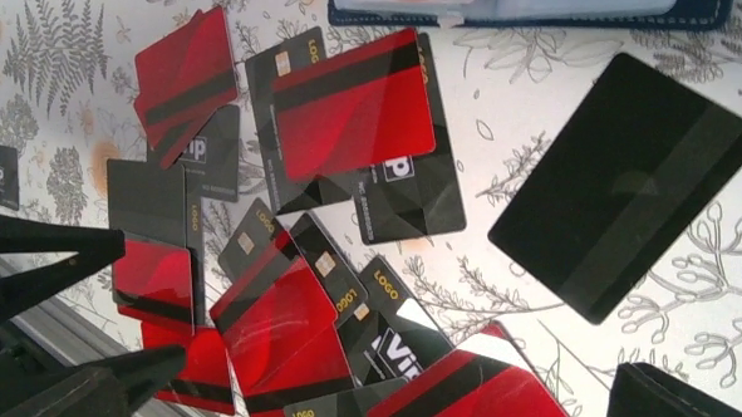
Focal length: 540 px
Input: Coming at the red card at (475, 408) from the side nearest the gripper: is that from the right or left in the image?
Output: Left
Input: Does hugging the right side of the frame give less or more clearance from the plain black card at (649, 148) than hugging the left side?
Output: Less
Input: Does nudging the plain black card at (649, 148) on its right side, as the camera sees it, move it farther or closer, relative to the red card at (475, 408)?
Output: Closer
